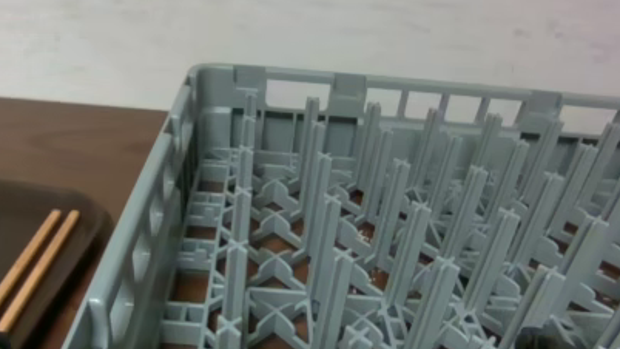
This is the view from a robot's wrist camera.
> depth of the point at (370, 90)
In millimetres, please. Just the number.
527
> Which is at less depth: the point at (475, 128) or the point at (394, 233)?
point at (394, 233)
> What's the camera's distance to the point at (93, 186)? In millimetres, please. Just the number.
439
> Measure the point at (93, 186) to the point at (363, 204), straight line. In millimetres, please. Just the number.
247
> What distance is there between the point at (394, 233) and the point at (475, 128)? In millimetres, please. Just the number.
170
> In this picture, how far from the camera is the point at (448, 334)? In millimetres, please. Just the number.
317
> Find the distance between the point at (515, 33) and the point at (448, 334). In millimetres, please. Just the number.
382
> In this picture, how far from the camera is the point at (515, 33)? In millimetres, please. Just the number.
571
